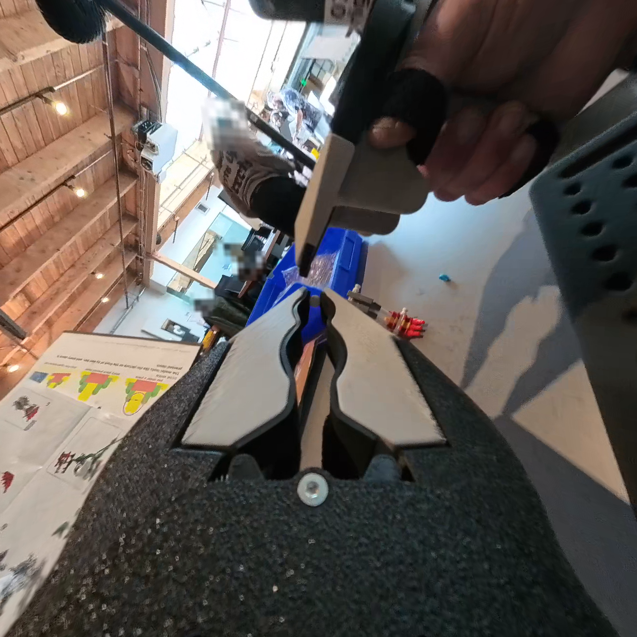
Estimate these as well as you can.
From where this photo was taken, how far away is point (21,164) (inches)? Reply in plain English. From the lens, point (21,164) is about 118.7 inches away.
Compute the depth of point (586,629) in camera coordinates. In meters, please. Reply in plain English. Along the camera's viewing axis, point (586,629) is 0.039 meters out.
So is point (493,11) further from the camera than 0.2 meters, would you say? No.
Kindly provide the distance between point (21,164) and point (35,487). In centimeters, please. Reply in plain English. The real-world distance between point (21,164) and point (35,487) is approximately 450.8 centimeters.
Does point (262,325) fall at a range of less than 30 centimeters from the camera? Yes.
